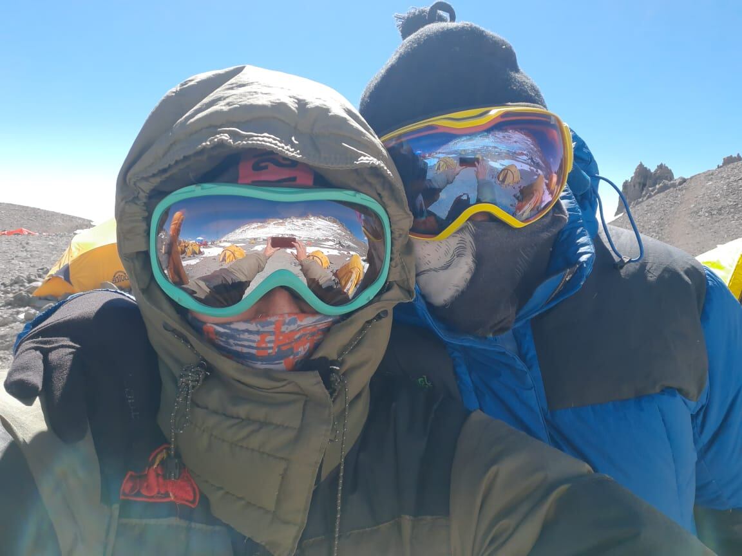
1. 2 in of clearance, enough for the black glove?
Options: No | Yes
No
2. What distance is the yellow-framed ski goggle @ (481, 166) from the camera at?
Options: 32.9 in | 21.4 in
21.4 in
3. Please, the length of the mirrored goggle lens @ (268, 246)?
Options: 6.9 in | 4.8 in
6.9 in
